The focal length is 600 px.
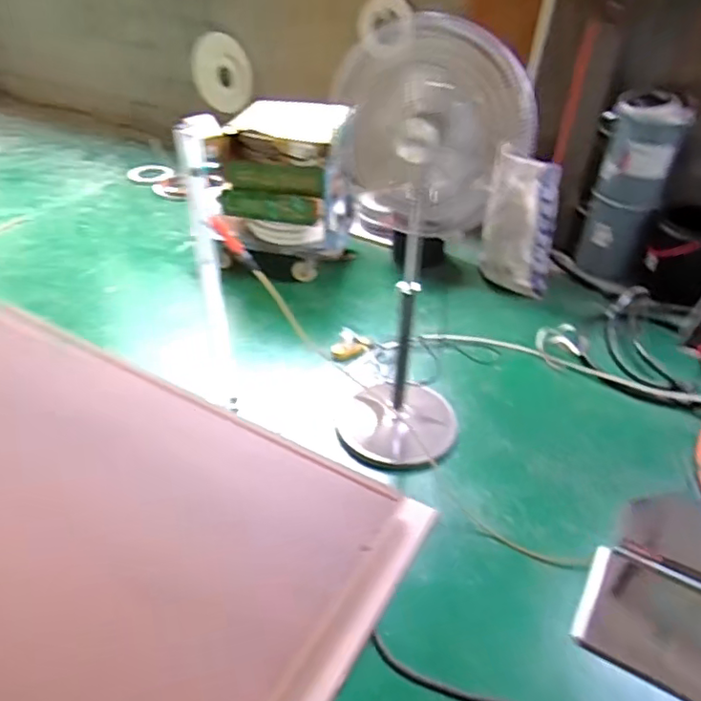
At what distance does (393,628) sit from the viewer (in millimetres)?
1855

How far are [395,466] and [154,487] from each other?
1165 mm

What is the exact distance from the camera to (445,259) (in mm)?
2736

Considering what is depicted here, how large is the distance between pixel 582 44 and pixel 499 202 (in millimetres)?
675

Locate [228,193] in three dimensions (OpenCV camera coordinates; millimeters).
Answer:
(-539, -694, 2672)

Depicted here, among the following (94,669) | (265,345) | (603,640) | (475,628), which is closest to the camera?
(94,669)

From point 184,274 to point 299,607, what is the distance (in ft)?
7.317

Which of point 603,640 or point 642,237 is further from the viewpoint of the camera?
point 642,237

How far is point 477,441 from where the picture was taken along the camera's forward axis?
2.095 metres

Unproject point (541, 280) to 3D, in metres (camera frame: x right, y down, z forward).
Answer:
(0.856, -0.313, 2.721)

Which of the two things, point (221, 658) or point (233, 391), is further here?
point (233, 391)

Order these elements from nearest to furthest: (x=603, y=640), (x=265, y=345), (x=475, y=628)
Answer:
1. (x=603, y=640)
2. (x=475, y=628)
3. (x=265, y=345)

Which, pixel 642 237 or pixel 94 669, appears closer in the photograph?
pixel 94 669

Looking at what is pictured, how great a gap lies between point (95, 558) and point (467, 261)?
2183 mm

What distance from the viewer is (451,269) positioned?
2.762 meters

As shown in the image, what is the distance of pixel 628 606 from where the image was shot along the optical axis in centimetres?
142.4

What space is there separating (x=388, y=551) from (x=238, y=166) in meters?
2.162

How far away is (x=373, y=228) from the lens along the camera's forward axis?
2890 mm

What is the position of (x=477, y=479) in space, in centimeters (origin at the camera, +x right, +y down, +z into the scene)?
(42.8, 43.5, 203.1)

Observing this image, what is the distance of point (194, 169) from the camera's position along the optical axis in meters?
1.535

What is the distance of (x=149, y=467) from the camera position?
35.28 inches

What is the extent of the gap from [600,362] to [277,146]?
1.565m

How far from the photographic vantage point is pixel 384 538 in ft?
2.697
